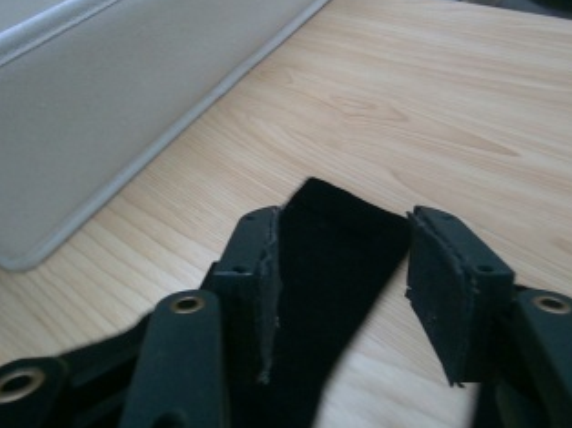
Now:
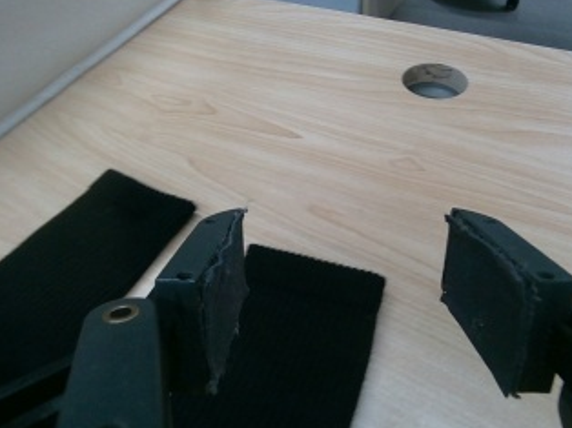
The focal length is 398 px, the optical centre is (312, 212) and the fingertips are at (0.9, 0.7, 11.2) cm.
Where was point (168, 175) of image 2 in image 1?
[372, 188]
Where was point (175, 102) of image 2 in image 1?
[358, 106]
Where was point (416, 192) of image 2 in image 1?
out of view
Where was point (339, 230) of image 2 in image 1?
out of view
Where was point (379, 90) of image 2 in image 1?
out of view
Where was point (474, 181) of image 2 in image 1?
out of view
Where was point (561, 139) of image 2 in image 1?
out of view
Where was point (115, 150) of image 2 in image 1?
[304, 155]
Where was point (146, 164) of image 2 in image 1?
[344, 174]
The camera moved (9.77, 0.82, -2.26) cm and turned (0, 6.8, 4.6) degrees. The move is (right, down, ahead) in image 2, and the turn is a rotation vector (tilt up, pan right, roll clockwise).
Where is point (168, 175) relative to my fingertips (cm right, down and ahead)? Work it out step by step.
In image 1: (372, 188)
Lens distortion: small
Without the rotation = (372, 188) rotated by (0, -6.8, -4.6) degrees = (322, 185)
Disparity in x = 322 − 168 = 154 px
Pixels from centre = 322 − 312 = 10 px
Depth = (focal length × move right − pixels from centre × move ahead) / disparity = (398 × 9.77 − 10 × (-2.26)) / 154 = (3888.46 − (-22.6)) / 154 = 3911.06 / 154 = 25.4 cm
Right of the camera = (x − centre x) × depth / focal length = (168 − 312) × 25.4 / 398 = -9.2 cm
Down from the camera = (y − centre y) × depth / focal length = (175 − 212) × 25.4 / 398 = -2.4 cm
Offset = (right, down, depth) − fingertips = (-9.2, -2.4, 25.4) − (0.9, 0.7, 11.2) = (-10.1, -3.1, 14.2) cm
Between the fingers? no
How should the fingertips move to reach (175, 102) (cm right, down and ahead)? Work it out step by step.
In image 1: (358, 106)
Lens distortion: small
Without the rotation = (358, 106) rotated by (0, -6.8, -4.6) degrees = (302, 105)
Disparity in x = 302 − 175 = 127 px
Pixels from centre = 302 − 312 = -10 px
Depth = (focal length × move right − pixels from centre × move ahead) / disparity = (398 × 9.77 − (-10) × (-2.26)) / 127 = (3888.46 − 22.6) / 127 = 3865.86 / 127 = 30.4 cm
Right of the camera = (x − centre x) × depth / focal length = (175 − 312) × 30.4 / 398 = -10.5 cm
Down from the camera = (y − centre y) × depth / focal length = (102 − 212) × 30.4 / 398 = -8.4 cm
Offset = (right, down, depth) − fingertips = (-10.5, -8.4, 30.4) − (0.9, 0.7, 11.2) = (-11.4, -9.1, 19.2) cm
Between the fingers? no
